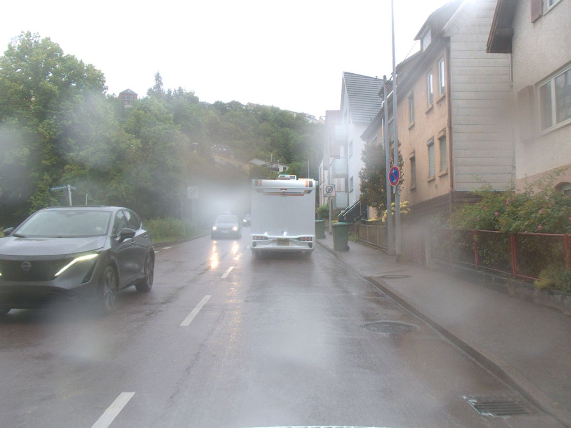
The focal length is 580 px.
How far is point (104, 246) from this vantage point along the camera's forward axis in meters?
8.80

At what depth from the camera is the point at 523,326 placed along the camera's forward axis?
722 cm

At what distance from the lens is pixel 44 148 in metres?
41.6

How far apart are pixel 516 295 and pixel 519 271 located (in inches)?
31.9

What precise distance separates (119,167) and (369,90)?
26324 millimetres

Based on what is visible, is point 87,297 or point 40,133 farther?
point 40,133

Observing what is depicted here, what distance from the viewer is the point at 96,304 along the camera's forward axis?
31.9 feet

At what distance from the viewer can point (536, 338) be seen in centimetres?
656

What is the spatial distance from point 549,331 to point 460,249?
5.83 meters

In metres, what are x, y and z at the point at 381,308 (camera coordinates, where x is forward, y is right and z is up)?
(9.62, 1.60, -1.49)

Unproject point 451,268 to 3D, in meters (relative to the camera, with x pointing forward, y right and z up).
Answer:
(12.99, 3.72, -1.15)

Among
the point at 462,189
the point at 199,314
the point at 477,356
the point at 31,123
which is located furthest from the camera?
the point at 31,123

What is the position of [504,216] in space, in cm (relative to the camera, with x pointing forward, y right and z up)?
(985, 373, -4)

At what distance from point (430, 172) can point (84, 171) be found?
17.8 metres

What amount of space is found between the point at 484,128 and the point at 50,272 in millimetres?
16482

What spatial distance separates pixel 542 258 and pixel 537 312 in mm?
1271

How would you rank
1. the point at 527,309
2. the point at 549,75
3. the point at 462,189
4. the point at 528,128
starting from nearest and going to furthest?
the point at 527,309
the point at 549,75
the point at 528,128
the point at 462,189

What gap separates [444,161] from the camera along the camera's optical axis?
2223 centimetres

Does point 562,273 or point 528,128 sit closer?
point 562,273

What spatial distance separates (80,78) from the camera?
40.5m

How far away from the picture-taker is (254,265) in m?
17.4

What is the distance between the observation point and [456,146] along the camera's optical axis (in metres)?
20.6

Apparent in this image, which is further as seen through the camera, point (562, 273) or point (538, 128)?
point (538, 128)
